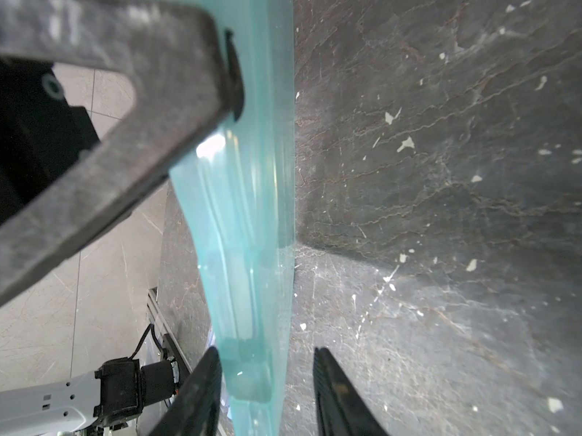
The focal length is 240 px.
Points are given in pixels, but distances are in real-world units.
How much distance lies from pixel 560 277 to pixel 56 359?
0.927 m

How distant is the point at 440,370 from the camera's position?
0.154 meters

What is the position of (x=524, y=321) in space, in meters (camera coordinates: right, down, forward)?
(0.114, 0.047, 0.131)

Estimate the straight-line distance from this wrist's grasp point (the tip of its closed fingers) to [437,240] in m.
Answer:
0.123

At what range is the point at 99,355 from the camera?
651 millimetres

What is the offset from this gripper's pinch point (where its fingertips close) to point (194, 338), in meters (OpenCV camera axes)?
(-0.168, 0.153, 0.334)

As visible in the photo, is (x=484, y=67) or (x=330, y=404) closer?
(x=330, y=404)

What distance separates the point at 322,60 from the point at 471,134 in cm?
15.1

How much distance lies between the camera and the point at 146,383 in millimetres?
412

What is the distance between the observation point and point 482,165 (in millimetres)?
146

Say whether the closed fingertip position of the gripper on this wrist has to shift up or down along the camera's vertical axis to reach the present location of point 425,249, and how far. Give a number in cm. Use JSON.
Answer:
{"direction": "up", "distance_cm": 3.2}

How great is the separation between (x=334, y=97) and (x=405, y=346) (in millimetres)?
194

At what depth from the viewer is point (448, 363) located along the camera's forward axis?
0.498ft

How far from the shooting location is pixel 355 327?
0.197m

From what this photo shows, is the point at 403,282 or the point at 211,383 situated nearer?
the point at 211,383

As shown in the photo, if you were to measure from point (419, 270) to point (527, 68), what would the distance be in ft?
0.372

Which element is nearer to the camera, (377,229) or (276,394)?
(276,394)

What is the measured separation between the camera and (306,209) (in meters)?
0.243

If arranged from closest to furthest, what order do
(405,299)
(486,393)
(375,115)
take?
(486,393) < (405,299) < (375,115)

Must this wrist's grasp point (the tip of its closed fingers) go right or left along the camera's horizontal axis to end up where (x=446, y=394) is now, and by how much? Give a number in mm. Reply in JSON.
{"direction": "right", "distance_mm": 98}

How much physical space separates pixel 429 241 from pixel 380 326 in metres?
0.066

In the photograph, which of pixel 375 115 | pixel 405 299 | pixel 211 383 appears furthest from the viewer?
pixel 375 115

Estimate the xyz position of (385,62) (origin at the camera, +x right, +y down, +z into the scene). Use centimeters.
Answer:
(7.0, -11.0, 19.2)

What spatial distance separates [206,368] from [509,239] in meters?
0.155

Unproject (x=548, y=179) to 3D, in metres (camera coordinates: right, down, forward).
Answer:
(0.122, -0.017, 0.128)

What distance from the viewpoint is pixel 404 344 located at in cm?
17.0

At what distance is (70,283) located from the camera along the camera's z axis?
58.3 cm
